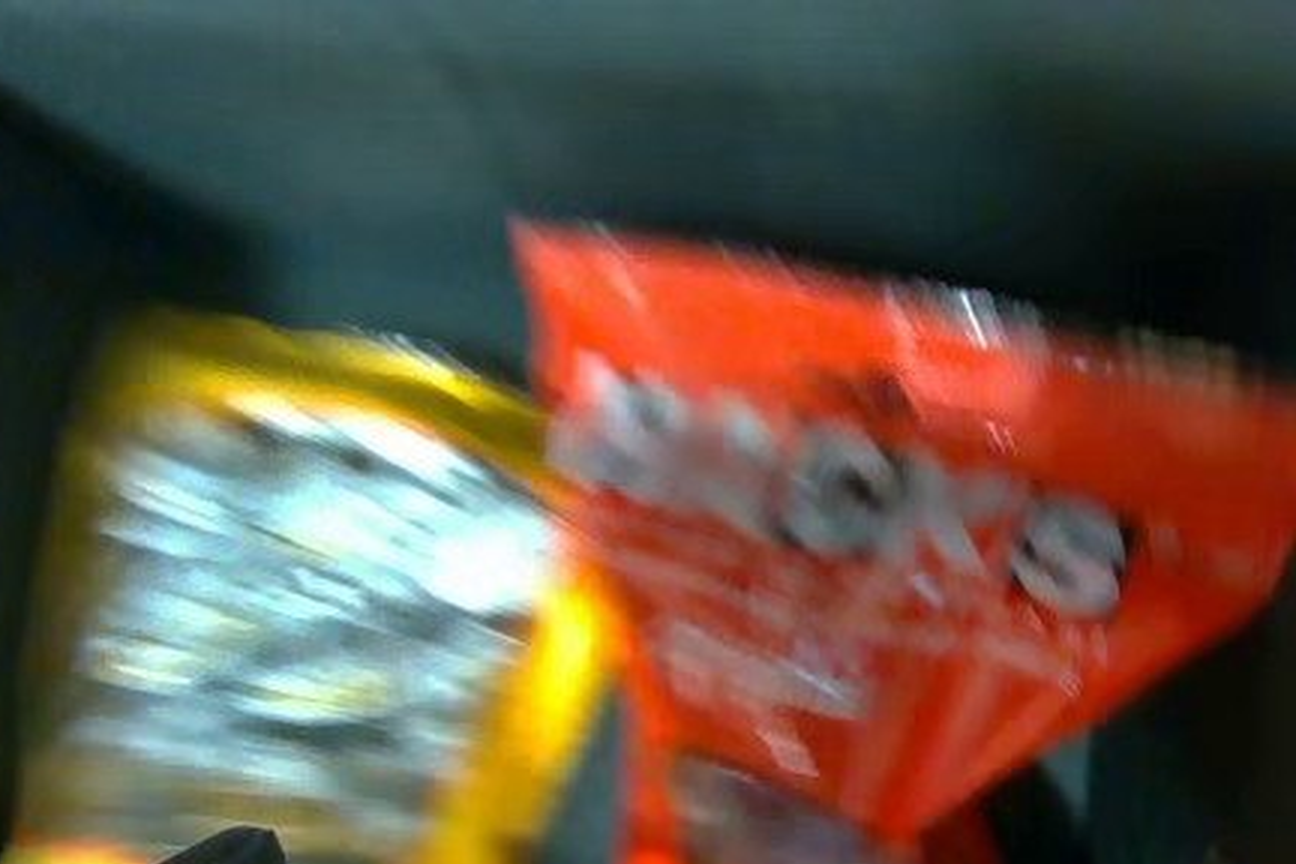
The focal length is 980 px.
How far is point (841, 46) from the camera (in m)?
0.121
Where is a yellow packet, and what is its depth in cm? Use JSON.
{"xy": [319, 640], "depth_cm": 16.1}
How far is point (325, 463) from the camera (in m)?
0.169
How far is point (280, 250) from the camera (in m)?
0.192
